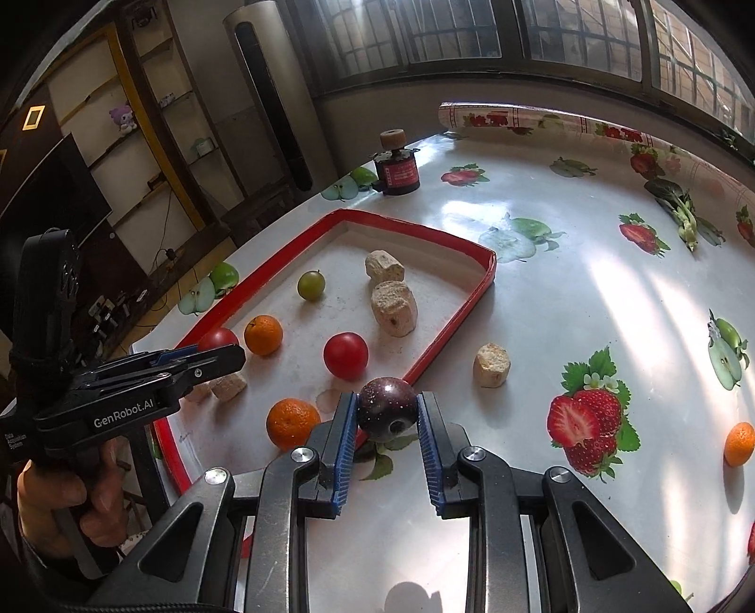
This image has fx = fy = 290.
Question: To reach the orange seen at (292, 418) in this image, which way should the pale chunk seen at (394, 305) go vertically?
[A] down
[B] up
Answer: A

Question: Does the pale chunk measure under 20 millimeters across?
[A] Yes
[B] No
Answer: B

